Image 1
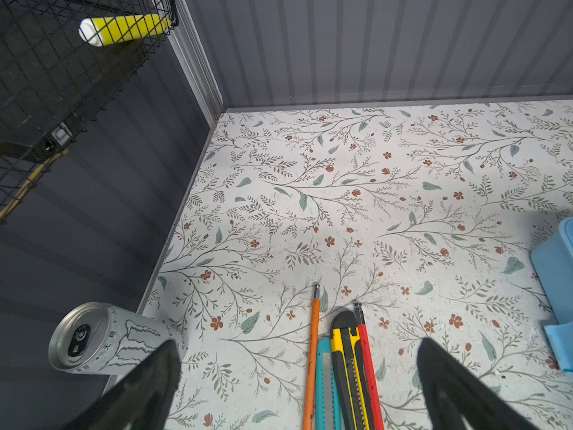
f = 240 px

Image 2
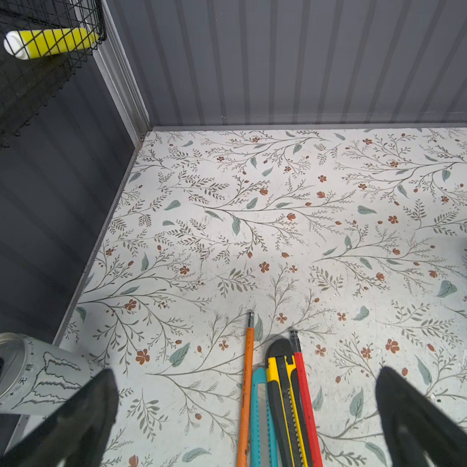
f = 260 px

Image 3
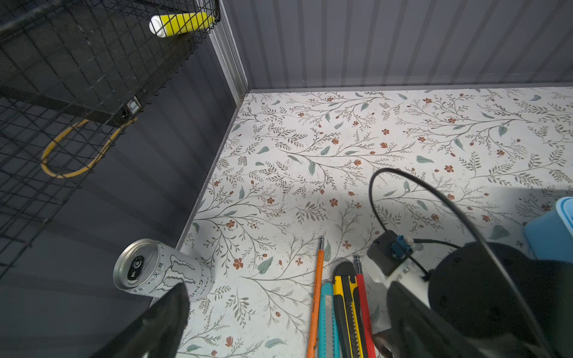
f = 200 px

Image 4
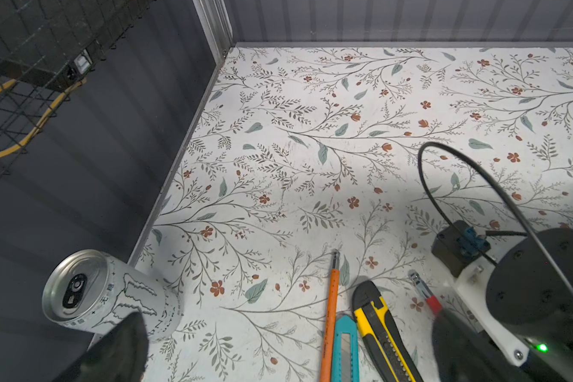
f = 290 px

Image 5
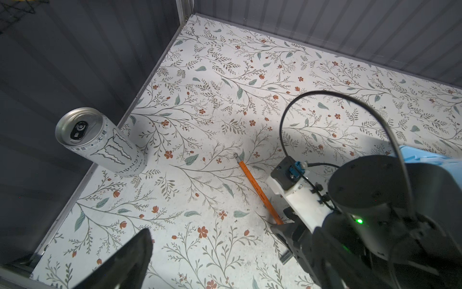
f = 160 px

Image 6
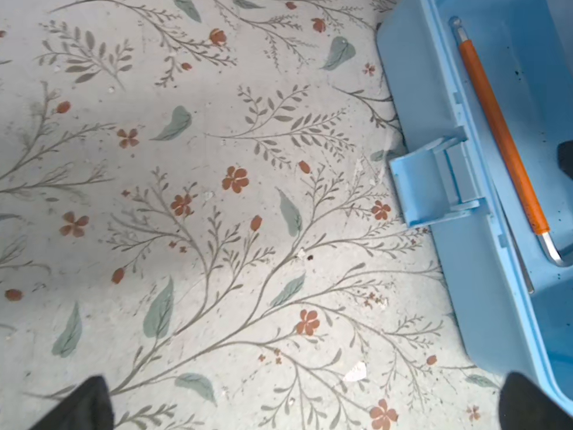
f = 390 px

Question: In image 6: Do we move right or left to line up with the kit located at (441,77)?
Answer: To center on the kit located at (441,77), the arm must translate right.

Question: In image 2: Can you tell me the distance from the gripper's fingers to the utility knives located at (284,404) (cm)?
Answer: The distance separating the utility knives located at (284,404) from the fingertips is 24.9 centimetres.

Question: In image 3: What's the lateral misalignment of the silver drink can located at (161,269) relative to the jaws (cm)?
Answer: In the left-right direction, the silver drink can located at (161,269) is displaced from the claw by 14.4 centimetres to the left.

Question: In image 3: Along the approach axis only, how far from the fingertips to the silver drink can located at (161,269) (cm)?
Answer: Along the tool axis, the silver drink can located at (161,269) sits beyond the tool tip by 10.7 centimetres.

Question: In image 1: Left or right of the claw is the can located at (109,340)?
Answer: To reach the can located at (109,340), the hand has to go left.

